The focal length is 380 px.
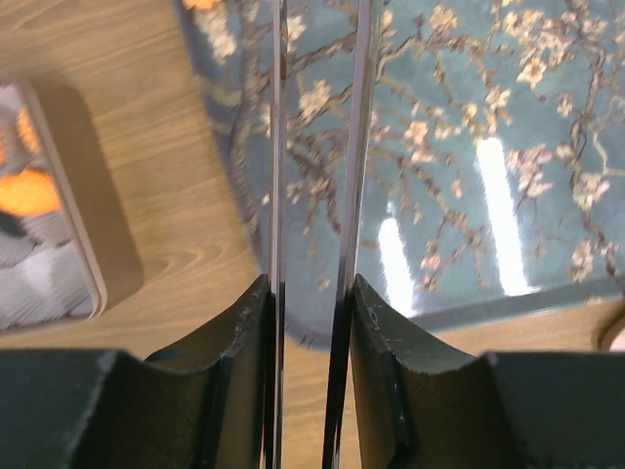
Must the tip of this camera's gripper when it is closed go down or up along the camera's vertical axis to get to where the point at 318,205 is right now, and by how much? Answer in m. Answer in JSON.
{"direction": "up", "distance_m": 0.042}

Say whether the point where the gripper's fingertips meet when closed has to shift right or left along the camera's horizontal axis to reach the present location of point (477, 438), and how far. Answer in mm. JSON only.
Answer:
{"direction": "right", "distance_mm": 18}

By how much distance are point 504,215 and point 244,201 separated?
0.640ft

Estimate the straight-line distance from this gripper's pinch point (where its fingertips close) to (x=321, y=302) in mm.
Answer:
171

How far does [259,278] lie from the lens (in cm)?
13.8

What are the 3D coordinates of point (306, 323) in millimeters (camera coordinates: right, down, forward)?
(-8, 73, 323)

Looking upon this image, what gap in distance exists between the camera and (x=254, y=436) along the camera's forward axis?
0.093 metres

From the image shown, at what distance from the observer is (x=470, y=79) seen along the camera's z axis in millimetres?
261

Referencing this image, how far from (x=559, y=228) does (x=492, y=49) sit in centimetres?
13.6

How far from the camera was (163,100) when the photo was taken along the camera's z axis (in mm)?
299

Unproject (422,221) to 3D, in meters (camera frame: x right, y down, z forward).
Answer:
(0.080, -0.012, 0.288)

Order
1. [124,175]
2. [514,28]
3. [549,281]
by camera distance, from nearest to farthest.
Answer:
1. [514,28]
2. [549,281]
3. [124,175]

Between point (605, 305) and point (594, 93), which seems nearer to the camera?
point (594, 93)

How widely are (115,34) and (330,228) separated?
0.224 metres

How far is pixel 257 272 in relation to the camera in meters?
0.322

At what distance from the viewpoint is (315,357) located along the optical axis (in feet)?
1.095

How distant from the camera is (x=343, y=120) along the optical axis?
27.8cm

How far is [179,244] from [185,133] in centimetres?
9.3

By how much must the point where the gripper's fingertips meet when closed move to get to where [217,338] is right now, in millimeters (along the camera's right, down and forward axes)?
(-20, 5, -64)

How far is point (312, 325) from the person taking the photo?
12.70 inches

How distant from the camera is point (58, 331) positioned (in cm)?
36.4

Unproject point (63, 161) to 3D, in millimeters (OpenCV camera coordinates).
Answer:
(-181, -54, 271)

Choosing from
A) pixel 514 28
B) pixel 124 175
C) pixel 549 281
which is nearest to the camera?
pixel 514 28

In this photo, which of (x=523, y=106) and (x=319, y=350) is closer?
(x=523, y=106)

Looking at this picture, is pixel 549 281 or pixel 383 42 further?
pixel 549 281

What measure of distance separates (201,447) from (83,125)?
314mm

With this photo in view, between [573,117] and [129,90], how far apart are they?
0.330 m
